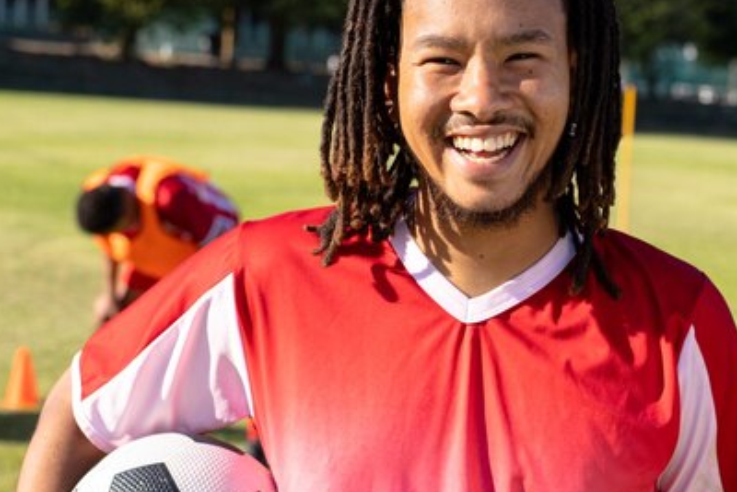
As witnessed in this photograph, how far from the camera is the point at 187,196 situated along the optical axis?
7145mm

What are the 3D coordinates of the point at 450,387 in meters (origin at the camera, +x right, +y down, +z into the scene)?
(0.12, 0.20, 1.84)

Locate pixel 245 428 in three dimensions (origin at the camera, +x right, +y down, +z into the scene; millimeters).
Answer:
(-686, 1023, 7376)

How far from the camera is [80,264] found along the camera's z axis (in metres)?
12.7

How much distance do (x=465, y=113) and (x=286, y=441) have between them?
54cm

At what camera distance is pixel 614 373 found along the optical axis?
1838 mm

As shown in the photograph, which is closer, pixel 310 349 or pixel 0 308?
pixel 310 349

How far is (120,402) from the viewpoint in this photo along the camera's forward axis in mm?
2017

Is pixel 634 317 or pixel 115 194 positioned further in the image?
pixel 115 194

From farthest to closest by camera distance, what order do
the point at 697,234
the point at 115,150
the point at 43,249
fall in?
the point at 115,150
the point at 697,234
the point at 43,249

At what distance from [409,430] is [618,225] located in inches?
615

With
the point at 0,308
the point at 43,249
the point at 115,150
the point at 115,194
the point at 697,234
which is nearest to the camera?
the point at 115,194

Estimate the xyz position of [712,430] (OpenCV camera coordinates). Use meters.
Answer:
(0.50, 0.27, 1.86)

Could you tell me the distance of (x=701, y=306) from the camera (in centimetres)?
187

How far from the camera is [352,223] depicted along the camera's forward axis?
2001 mm

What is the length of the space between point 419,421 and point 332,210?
0.40 metres

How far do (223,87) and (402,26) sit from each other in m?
48.3

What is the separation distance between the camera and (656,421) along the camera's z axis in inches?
71.5

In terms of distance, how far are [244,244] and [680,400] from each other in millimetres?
689

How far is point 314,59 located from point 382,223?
76.4 m

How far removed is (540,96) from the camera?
1.86 m

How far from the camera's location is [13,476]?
6307 millimetres
